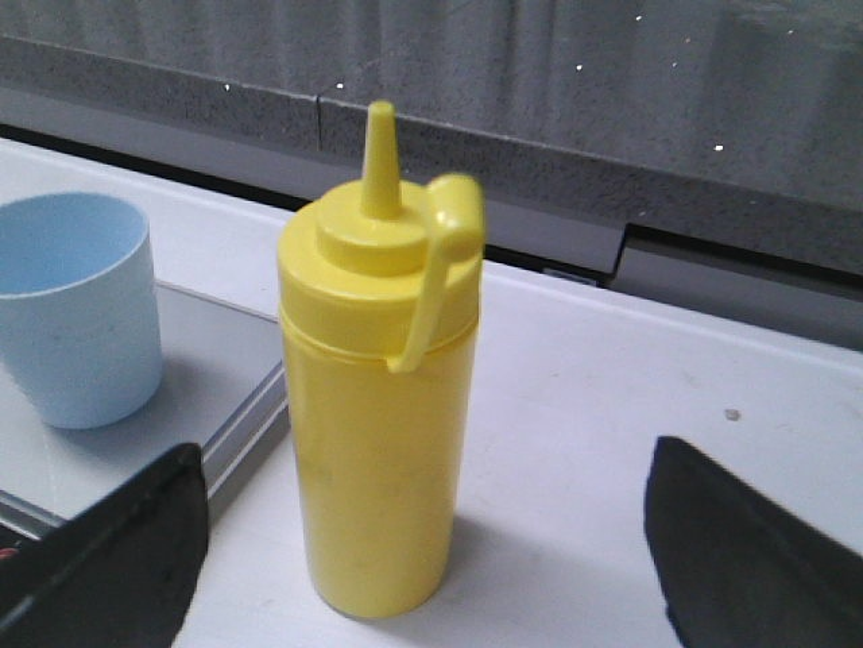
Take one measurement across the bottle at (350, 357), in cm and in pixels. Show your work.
Actual size ≈ 5.6 cm
Endpoints: (285, 353), (471, 366)
Size in pixels = √((471 - 285)² + (366 - 353)²) = 186 px
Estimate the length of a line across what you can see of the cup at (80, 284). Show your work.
Actual size ≈ 10.2 cm
Endpoints: (80, 193), (80, 427)
Size in pixels = 427 - 193 = 234 px
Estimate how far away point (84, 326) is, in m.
0.255
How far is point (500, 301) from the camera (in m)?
0.448
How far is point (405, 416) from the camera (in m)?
0.192
